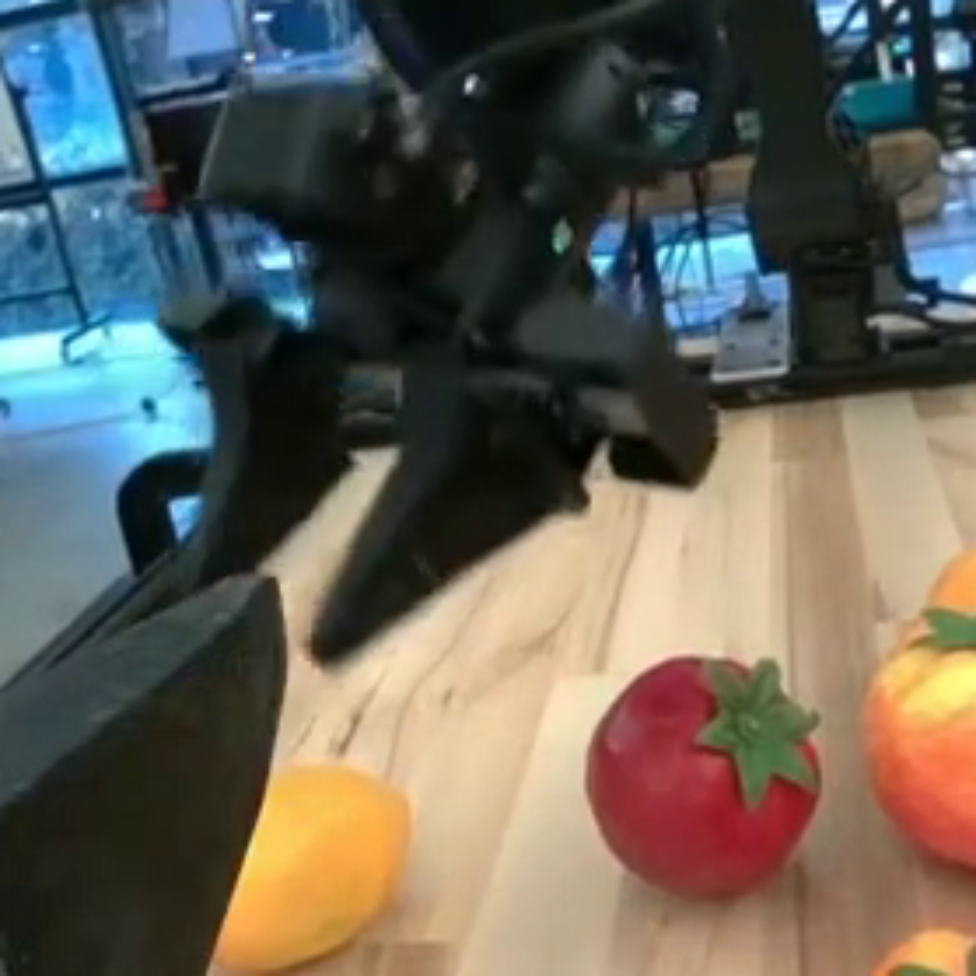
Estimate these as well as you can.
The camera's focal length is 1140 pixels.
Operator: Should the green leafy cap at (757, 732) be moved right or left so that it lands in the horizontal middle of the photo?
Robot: Left.
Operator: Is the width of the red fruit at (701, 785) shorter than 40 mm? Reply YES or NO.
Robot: NO.
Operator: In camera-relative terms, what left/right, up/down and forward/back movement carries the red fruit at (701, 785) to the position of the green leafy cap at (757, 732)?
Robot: Right by 17 mm, then up by 12 mm, then forward by 9 mm.
